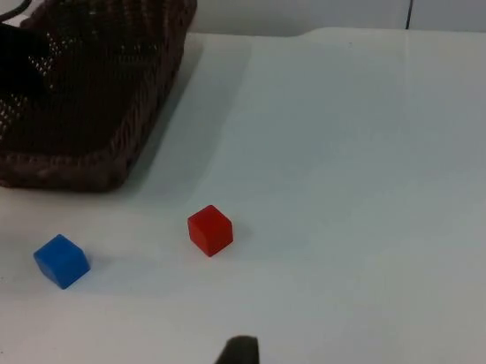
Q: If the small blue cube at [62, 260] shifted slightly right in the frame, would the horizontal distance between the small blue cube at [62, 260] and the small red cube at [209, 230] shrink?
a) yes
b) no
A: a)
Q: If you subtract the horizontal image position of the small red cube at [209, 230] from that of the small blue cube at [62, 260], measured from the left edge, is the result positive?
a) yes
b) no
A: b)
Q: To slide the basket at [88, 106] to the nearest side edge of the photo, which way should it move, left or right?
a) left
b) right
A: a)
